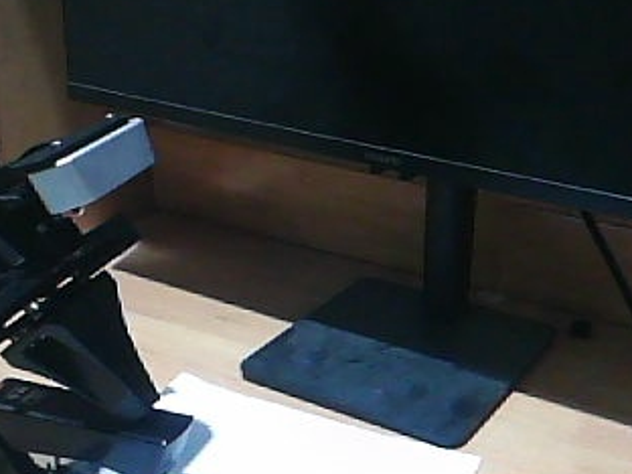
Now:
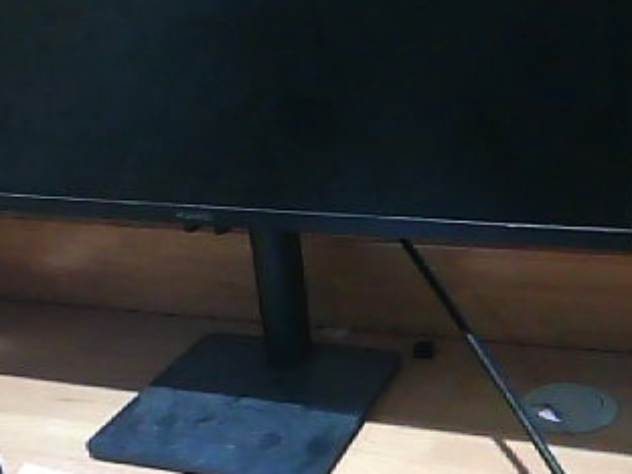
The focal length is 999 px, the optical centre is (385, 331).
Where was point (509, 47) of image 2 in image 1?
out of view
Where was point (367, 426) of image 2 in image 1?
[514, 395]
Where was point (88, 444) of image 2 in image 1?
[241, 365]
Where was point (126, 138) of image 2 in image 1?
[330, 72]
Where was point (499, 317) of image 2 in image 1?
out of view
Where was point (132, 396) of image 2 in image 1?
[287, 326]
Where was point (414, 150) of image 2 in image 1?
[623, 124]
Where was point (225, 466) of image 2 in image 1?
[371, 410]
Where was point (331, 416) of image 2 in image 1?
[479, 379]
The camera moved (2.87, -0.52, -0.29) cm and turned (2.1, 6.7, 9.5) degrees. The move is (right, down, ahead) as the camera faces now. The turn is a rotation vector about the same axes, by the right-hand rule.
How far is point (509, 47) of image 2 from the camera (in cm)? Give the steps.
Same point in image 1: out of view, so can't triangulate
Estimated depth ≈ 51.4 cm
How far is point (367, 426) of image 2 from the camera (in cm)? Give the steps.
Same point in image 1: (514, 395)
Lens distortion: small
Without the rotation = (514, 395) rotated by (-2.1, -6.7, -9.5) degrees = (409, 419)
Parallax in x = 409 - 367 = 42 px
Pixels from centre = 409 - 385 = 24 px
Depth = (focal length · move right - pixels from centre · move ahead) / parallax = (999 · 2.87 - 24 · (-0.29)) / 42 = (2867.13 - (-6.96)) / 42 = 2874.09 / 42 = 68.4 cm
